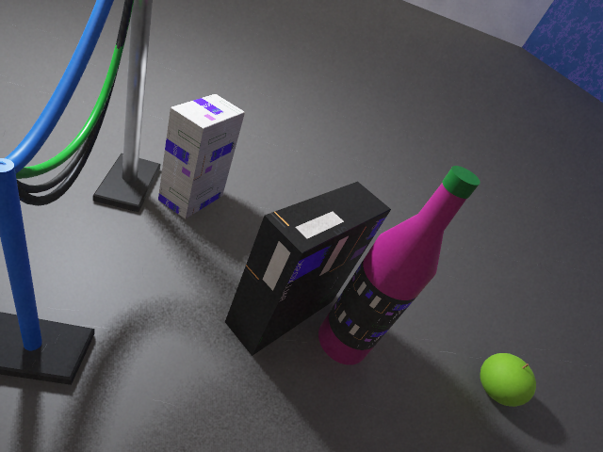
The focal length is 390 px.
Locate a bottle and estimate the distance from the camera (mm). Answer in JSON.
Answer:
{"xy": [393, 273], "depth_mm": 425}

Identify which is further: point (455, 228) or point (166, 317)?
point (455, 228)

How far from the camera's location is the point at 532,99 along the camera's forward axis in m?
2.260

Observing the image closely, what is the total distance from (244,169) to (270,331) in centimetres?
40.2

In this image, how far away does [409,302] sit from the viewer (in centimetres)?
45.6

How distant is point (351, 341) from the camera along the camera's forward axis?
504 mm

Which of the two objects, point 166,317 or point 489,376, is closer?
point 166,317

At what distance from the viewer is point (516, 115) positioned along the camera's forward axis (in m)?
1.862

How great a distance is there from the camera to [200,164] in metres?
0.576

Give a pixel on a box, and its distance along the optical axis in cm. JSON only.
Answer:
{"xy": [301, 262], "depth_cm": 39.2}

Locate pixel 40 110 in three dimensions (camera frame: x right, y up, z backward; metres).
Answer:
(-0.473, 0.210, -0.712)

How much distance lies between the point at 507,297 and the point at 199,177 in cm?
62.9

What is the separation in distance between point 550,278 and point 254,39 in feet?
3.886

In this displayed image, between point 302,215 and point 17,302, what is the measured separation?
277mm

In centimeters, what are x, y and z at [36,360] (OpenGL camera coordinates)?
(-27.0, -13.7, -40.0)

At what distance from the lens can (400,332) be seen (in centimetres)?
61.4

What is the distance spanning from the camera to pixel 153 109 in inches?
33.05

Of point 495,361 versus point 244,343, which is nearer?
point 244,343

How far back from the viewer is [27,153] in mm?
290
